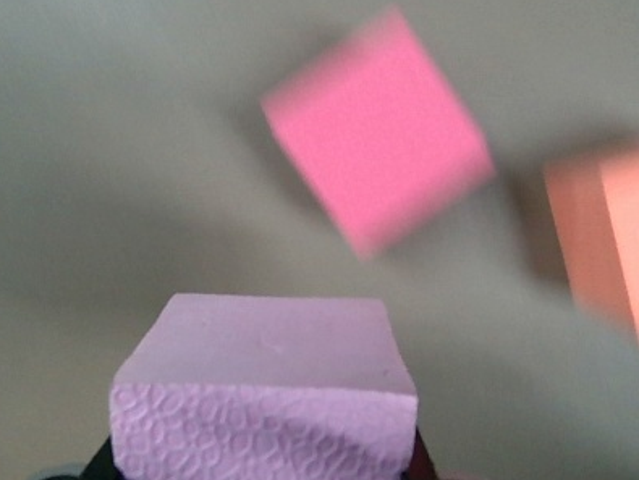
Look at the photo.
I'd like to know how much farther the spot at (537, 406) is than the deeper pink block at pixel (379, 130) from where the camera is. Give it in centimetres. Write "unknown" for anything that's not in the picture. 8
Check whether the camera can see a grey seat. No.
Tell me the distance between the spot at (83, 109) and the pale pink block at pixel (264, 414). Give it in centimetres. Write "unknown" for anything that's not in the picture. 21
